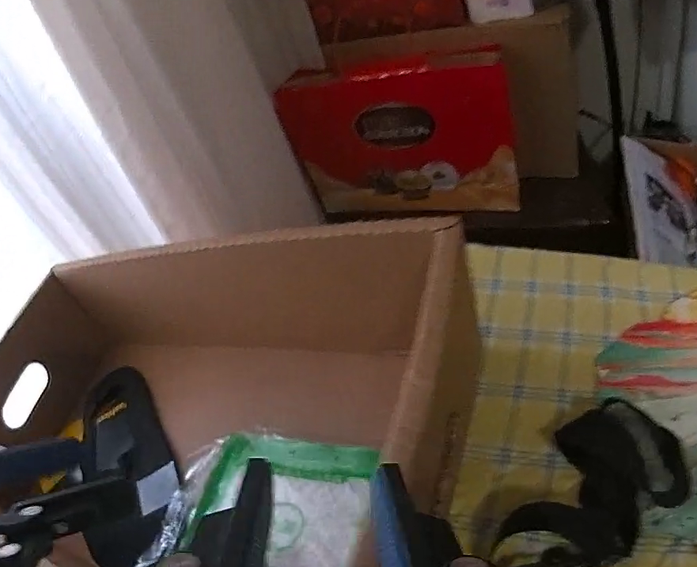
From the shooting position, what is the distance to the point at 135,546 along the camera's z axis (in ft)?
0.90

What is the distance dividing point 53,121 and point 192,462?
33.2 centimetres

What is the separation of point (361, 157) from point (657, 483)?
1.996 ft

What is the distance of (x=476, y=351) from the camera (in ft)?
0.99

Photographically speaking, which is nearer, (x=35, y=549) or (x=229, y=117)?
(x=35, y=549)

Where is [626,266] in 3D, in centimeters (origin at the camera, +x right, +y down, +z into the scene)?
(22.4, -2.0, 34.6)

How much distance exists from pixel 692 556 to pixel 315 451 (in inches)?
9.66

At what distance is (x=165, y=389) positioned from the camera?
0.40 m

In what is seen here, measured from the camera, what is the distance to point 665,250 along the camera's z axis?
53.0 centimetres

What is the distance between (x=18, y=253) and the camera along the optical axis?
1.440ft

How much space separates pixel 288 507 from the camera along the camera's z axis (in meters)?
0.27

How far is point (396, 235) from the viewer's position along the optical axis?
0.27m

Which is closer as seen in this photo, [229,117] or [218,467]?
[218,467]

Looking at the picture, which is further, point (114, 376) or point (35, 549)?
point (114, 376)

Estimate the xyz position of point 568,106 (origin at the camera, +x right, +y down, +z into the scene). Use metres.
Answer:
(0.326, -0.270, 0.640)

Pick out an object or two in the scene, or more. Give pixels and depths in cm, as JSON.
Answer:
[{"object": "counter", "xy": [530, 329], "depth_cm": 33.3}]

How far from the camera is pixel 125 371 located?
16.71 inches

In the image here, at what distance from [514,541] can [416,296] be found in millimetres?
157
